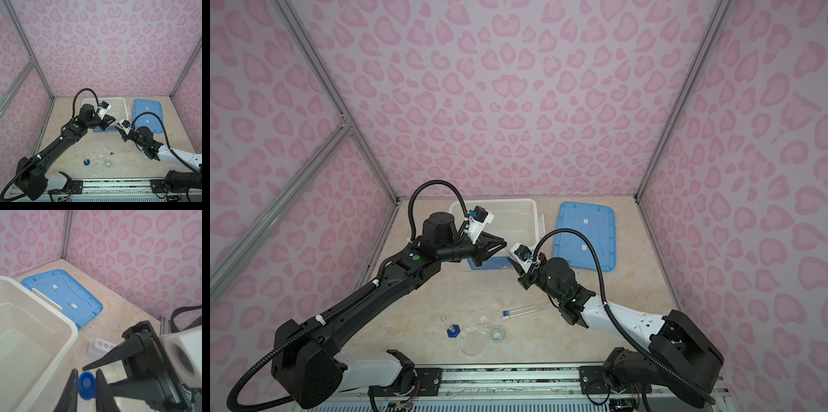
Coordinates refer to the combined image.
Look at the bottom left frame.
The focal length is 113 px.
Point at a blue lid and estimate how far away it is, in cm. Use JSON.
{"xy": [65, 294], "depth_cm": 53.5}
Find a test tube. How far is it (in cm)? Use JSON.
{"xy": [87, 384], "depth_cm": 7.4}
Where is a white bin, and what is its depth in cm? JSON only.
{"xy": [68, 330], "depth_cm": 24.2}
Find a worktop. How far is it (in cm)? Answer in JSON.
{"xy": [121, 308], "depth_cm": 60.5}
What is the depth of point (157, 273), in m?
0.583
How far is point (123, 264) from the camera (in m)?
0.642
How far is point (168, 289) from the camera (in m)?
0.593
